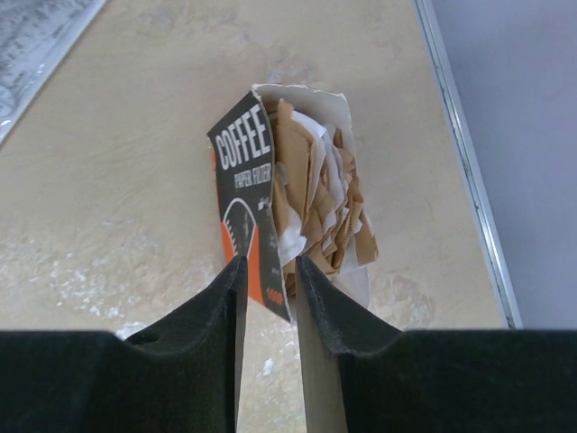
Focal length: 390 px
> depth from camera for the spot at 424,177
It's roughly 39.2 centimetres from the lens.
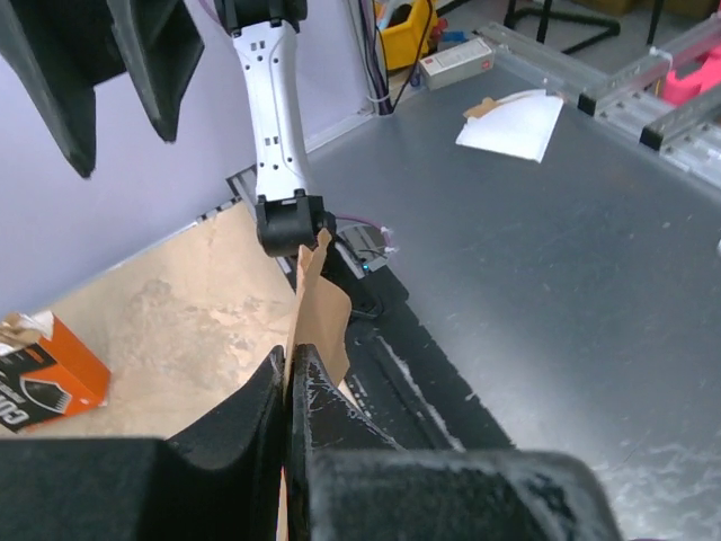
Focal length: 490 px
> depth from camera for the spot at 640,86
It's roughly 75.0 centimetres from the lens.
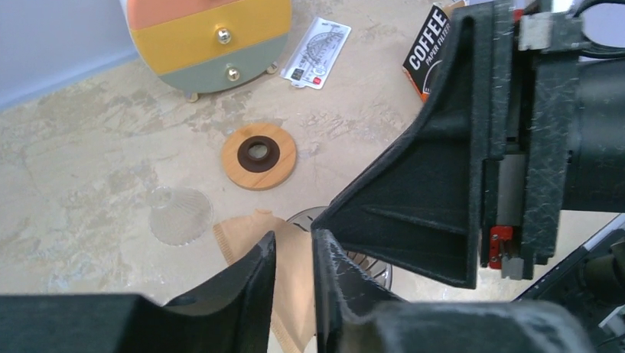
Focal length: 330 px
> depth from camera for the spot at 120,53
It's roughly 63.0 centimetres from the lens.
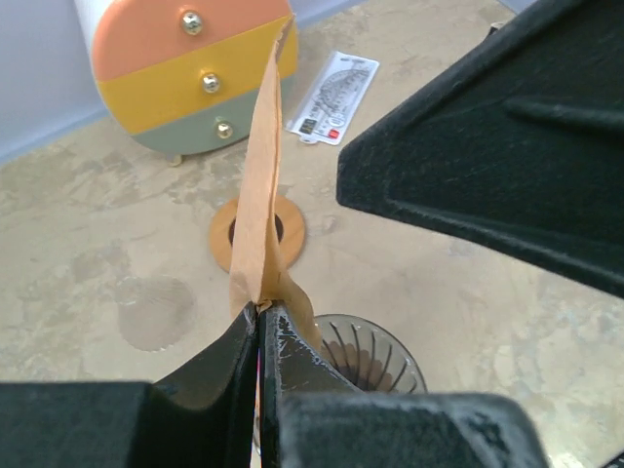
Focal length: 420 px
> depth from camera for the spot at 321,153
It's roughly 58.4 centimetres from the lens.
